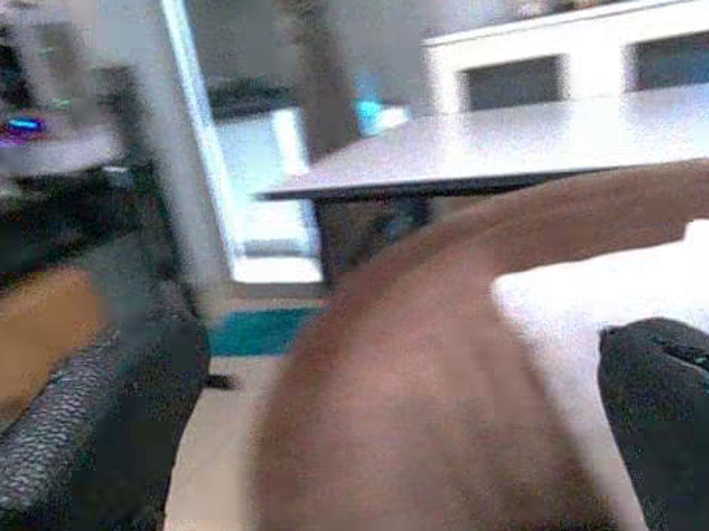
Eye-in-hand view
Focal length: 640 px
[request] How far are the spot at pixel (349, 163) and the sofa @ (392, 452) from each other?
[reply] roughly 63.8 centimetres
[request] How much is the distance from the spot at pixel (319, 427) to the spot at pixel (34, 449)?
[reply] Roughly 53.4 centimetres.
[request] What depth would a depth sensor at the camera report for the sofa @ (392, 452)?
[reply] The sofa @ (392, 452) sits about 60.0 centimetres away.
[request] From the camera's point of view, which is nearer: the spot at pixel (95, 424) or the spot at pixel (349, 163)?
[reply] The spot at pixel (95, 424) is nearer the lens.
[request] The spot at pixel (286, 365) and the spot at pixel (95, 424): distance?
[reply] approx 58.8 centimetres
